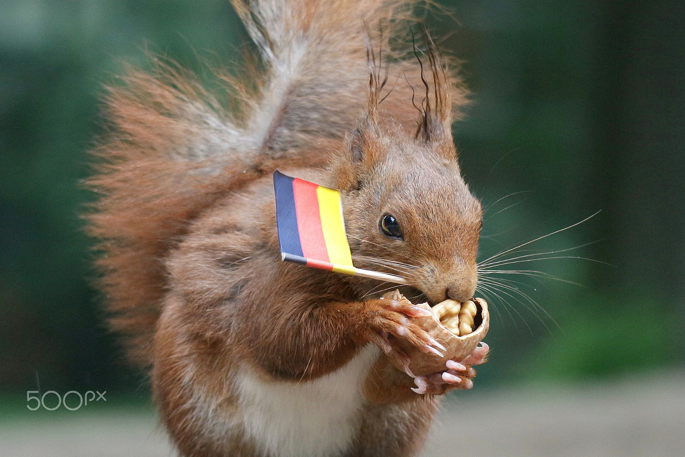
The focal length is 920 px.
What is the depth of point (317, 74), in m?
0.446
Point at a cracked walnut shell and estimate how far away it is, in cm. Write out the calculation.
Pixel: (447, 331)
Endpoints: (399, 367), (486, 308)
Span in the image = sqrt((486 - 399)**2 + (367 - 308)**2) = 105 px
True span ~ 3.9 cm
Distance = focal length * true span / span in the image = 920 * 3.9 / 105 = 34.2 cm
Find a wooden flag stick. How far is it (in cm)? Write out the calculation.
Pixel: (379, 276)
Endpoints: (354, 271), (406, 281)
Span in the image = sqrt((406 - 354)**2 + (281 - 271)**2) = 53 px
True span ~ 2.0 cm
Distance = focal length * true span / span in the image = 920 * 2.0 / 53 = 34.7 cm
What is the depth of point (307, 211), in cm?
34.4
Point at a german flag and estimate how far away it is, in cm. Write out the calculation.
Pixel: (314, 228)
Endpoints: (273, 174), (398, 283)
Span in the image = sqrt((398 - 273)**2 + (283 - 174)**2) = 166 px
True span ~ 6.1 cm
Distance = focal length * true span / span in the image = 920 * 6.1 / 166 = 33.8 cm
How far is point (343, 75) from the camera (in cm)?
44.5
